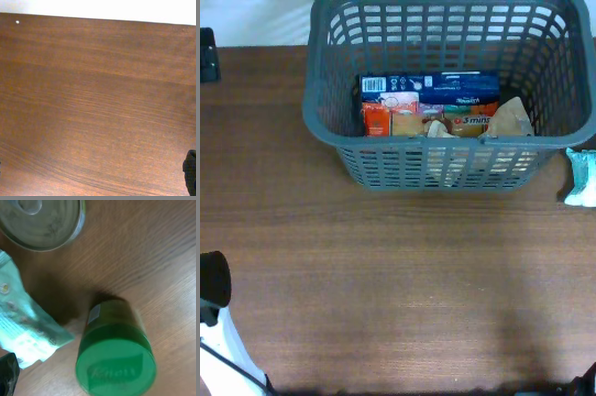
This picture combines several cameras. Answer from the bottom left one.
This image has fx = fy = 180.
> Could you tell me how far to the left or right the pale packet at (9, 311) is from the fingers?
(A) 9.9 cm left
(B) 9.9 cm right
(A)
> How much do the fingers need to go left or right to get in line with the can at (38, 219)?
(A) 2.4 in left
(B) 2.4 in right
(A)
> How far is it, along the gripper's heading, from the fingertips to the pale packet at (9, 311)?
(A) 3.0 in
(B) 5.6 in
(A)
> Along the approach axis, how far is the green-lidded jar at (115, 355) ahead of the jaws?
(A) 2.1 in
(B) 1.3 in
(B)
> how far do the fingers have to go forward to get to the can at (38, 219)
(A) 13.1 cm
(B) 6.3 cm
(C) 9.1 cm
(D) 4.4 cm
(C)
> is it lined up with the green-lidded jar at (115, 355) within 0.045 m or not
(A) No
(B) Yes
(B)
